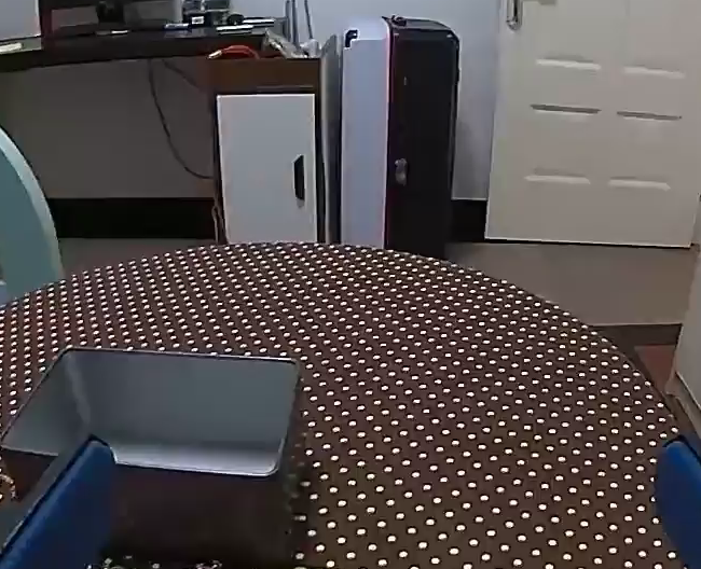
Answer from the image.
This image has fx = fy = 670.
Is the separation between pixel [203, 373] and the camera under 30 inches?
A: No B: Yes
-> B
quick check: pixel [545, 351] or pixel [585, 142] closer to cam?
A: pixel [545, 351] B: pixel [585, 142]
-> A
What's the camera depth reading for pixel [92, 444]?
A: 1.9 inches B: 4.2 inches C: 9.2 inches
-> B
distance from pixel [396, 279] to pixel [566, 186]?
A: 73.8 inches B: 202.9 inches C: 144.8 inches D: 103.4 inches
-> A
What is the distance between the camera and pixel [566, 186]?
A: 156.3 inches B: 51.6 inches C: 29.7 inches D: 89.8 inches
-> D
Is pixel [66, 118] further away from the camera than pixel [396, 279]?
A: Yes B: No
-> A
